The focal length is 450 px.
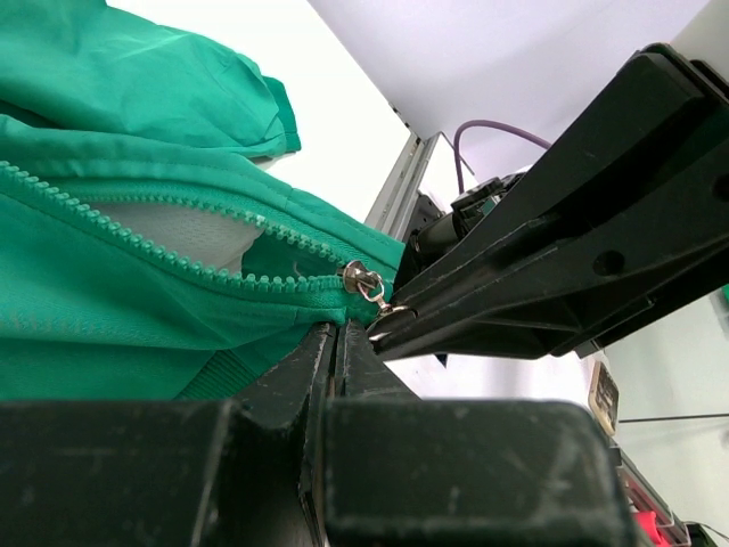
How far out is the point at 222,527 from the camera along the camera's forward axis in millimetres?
38

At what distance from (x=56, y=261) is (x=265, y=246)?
0.240 feet

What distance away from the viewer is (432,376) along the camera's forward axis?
0.459 meters

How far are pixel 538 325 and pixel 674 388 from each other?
2.968m

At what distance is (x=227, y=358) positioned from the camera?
17.7cm

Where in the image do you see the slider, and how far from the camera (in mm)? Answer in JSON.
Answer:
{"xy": [362, 278], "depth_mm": 148}

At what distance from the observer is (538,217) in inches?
5.58

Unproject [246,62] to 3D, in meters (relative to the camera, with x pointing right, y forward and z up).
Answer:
(-0.091, 0.371, 0.180)

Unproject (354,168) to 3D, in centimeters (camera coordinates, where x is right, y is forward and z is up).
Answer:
(-0.1, 50.9, 12.5)

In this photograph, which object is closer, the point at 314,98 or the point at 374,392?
the point at 374,392

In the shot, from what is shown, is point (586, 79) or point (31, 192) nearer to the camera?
point (31, 192)

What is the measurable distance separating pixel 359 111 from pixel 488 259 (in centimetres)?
47.3

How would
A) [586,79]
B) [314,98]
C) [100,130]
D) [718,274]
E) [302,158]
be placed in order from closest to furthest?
[718,274], [100,130], [302,158], [314,98], [586,79]

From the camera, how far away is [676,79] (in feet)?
0.395

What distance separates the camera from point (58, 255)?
0.154 meters

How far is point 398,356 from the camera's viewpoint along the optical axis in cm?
15.8

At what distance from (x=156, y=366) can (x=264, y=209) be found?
0.080 meters

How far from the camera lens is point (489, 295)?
14.1cm
